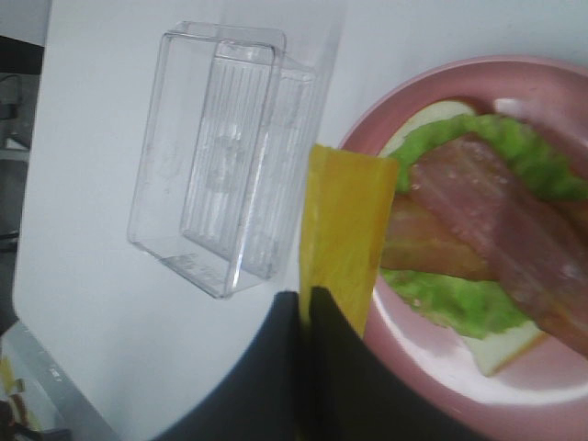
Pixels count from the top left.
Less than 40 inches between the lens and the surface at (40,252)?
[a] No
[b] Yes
b
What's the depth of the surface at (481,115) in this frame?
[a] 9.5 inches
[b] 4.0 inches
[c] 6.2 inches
a
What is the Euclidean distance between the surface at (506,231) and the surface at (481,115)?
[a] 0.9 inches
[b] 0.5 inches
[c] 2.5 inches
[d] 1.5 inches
c
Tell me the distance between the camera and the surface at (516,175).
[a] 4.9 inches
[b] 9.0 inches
b
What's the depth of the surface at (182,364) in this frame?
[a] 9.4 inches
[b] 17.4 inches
b
